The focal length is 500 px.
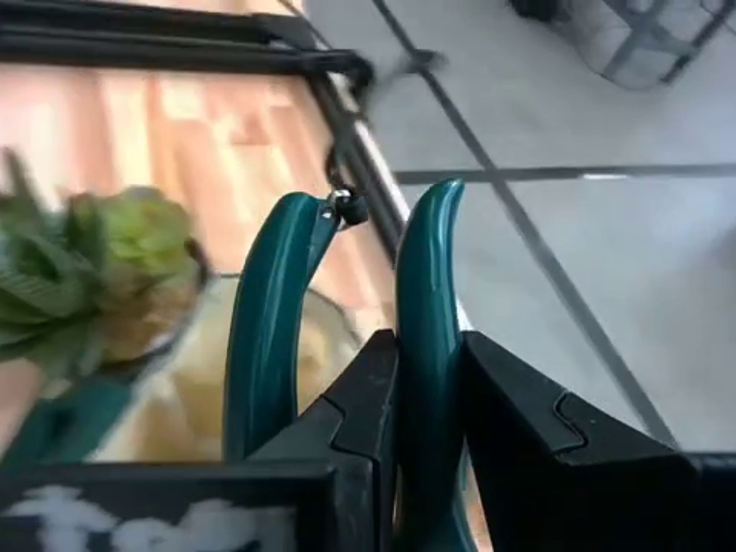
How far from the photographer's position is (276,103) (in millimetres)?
482

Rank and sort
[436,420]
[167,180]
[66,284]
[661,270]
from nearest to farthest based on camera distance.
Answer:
[436,420]
[66,284]
[167,180]
[661,270]

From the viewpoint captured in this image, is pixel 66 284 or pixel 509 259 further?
pixel 509 259

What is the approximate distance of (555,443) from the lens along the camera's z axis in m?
0.061

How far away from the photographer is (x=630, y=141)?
2.434 m

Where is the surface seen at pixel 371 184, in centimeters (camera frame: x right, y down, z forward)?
(0.4, -7.9, 43.3)

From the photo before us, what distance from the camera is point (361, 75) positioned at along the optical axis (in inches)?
20.25

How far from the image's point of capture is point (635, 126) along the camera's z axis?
2.532 m

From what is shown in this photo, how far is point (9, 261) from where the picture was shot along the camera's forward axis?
205mm

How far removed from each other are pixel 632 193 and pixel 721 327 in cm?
67.9

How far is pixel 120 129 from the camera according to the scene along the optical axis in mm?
406

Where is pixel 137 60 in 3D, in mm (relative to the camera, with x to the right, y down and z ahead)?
(-204, -191, 449)

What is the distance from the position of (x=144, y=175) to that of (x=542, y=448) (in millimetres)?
389

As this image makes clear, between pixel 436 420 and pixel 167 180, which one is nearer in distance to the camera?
pixel 436 420

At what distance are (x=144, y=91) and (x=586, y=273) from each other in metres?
1.655

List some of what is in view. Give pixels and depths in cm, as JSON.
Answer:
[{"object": "shears", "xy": [422, 390], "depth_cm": 9.0}]

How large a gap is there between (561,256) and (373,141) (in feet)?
4.877

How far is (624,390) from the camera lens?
1501mm
